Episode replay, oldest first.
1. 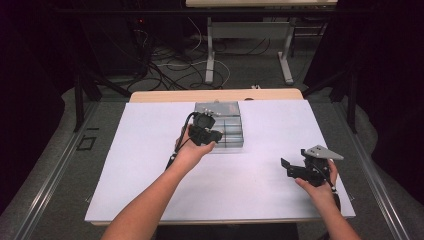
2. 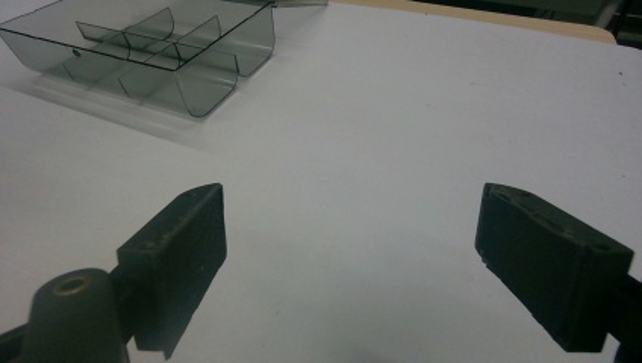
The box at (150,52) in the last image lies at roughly 304 mm from the camera.
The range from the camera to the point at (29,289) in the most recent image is 158 mm.
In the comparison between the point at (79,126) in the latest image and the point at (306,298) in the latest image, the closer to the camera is the point at (306,298) in the latest image.
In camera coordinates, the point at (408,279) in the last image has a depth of 156 mm.
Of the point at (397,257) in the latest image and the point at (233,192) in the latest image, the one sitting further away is the point at (233,192) in the latest image.
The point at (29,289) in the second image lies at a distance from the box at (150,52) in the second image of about 227 mm.
